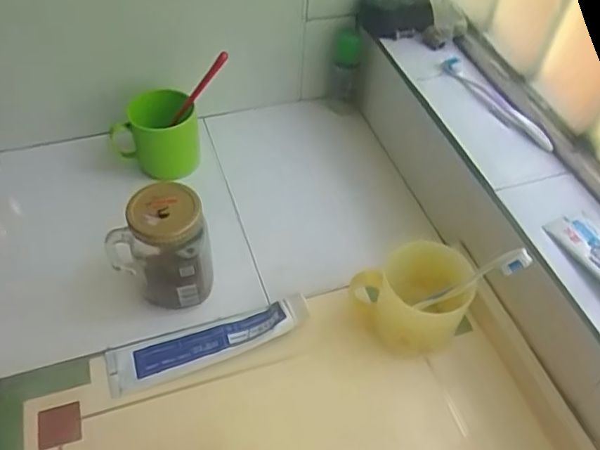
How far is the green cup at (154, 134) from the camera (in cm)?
76.1
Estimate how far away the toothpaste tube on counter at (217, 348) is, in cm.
60.0
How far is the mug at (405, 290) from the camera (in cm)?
58.4
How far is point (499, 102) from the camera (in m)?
0.67
